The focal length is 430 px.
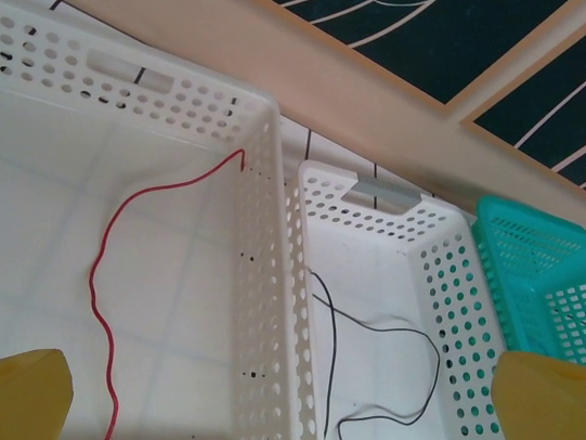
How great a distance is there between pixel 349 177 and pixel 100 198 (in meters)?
0.21

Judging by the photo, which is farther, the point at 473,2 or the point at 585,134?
the point at 585,134

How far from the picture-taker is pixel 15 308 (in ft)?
0.90

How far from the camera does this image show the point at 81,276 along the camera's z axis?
0.30 m

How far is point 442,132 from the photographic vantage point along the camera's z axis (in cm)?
51.8

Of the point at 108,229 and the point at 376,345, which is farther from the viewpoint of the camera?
the point at 376,345

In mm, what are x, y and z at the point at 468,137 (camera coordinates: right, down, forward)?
(210, -99, 519)

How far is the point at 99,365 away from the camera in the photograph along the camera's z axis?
28.4 centimetres

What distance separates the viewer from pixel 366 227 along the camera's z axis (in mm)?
453

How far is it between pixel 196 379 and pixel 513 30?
42.0 centimetres

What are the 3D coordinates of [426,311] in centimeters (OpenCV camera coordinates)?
(14.2, 9.8, 46.5)

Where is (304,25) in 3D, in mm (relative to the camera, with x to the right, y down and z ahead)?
(12, -192, 421)

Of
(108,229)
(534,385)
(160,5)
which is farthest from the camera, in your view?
(160,5)

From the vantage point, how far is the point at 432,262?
0.47 metres

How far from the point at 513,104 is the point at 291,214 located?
0.980 ft

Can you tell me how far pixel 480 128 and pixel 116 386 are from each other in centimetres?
46.1

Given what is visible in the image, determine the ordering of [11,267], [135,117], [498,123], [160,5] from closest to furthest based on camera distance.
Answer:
[11,267]
[135,117]
[160,5]
[498,123]

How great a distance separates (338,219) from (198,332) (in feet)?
0.60

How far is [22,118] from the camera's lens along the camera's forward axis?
0.34 meters

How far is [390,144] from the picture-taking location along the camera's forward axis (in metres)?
0.54

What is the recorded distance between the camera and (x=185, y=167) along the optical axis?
394 millimetres

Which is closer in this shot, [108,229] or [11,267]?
[11,267]

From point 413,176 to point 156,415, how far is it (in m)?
0.43
